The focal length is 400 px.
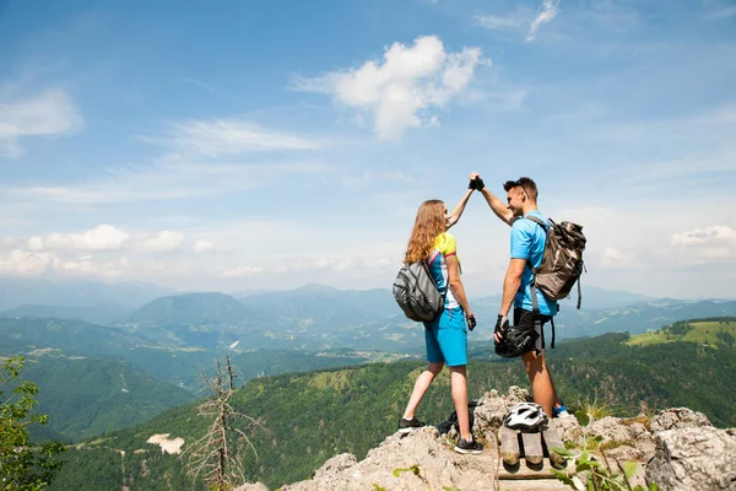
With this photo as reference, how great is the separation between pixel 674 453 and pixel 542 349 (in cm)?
238

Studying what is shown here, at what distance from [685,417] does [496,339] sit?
3.36 m

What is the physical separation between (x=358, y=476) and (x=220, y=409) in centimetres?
1445

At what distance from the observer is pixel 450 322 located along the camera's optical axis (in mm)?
5145

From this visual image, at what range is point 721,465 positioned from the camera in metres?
2.67

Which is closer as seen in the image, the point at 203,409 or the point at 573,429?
the point at 573,429

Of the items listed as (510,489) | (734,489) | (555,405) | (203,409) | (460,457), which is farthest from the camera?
(203,409)

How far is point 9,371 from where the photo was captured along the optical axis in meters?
15.6

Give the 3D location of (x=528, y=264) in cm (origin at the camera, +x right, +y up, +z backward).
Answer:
(213, -25, -536)

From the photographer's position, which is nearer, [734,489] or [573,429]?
[734,489]

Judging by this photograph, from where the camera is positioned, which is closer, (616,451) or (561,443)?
(561,443)

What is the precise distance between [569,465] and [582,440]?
13.4 ft

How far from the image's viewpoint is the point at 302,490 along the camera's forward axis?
5395mm

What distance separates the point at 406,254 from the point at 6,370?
17480 millimetres

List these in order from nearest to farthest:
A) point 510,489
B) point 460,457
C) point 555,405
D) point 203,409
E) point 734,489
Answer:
1. point 734,489
2. point 510,489
3. point 460,457
4. point 555,405
5. point 203,409

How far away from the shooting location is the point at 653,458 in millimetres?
3170

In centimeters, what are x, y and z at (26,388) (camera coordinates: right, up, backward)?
(-1337, -559, -1578)

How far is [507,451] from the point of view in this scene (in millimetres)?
3521

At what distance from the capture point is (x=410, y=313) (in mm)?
5211

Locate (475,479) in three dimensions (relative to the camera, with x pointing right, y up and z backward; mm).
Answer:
(1152, -2508, -4328)

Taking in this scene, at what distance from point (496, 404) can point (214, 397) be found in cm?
1501

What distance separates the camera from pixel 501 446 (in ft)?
12.5

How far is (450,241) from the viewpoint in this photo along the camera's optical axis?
5.23 m
